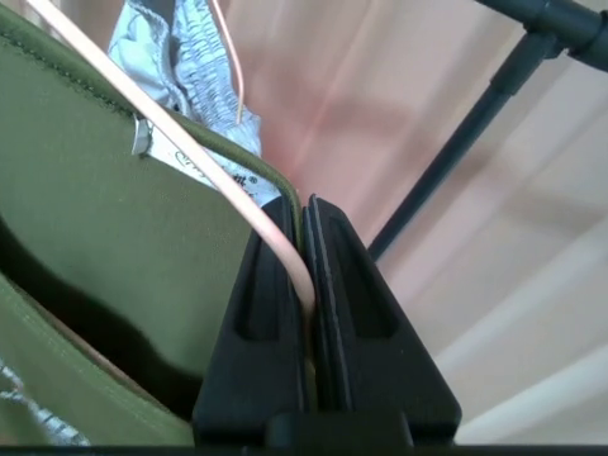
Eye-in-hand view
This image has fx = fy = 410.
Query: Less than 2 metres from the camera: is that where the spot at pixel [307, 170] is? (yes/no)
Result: Yes
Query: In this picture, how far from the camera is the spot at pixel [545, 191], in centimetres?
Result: 70.5 centimetres
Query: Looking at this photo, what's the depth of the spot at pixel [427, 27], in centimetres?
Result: 58.3 centimetres
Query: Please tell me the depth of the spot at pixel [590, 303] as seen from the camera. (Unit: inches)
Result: 29.9 inches
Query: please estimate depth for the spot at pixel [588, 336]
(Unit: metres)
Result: 0.791 metres
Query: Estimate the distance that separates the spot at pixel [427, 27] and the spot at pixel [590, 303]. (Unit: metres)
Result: 0.554 metres
